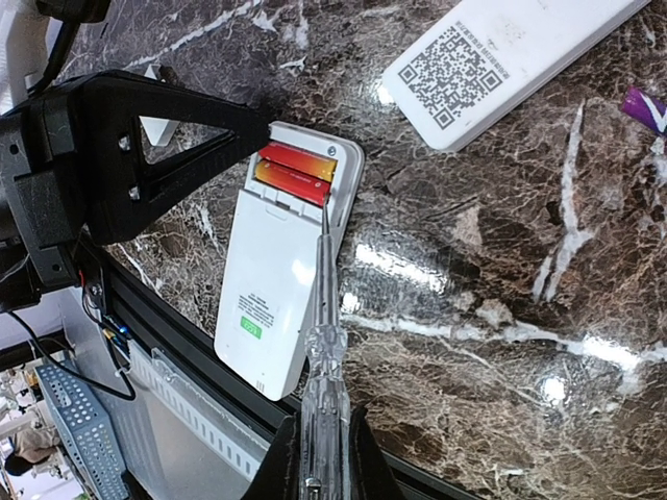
From where the picture was taken, pixel (x=134, y=186) is about 12.8 cm away.
From where the picture was taken, pixel (x=494, y=185) is about 11.7 cm away.
From where the picture was taken, pixel (x=94, y=80) is about 9.7 cm away.
From where the picture was taken, pixel (x=438, y=239) is about 13.3 cm away.
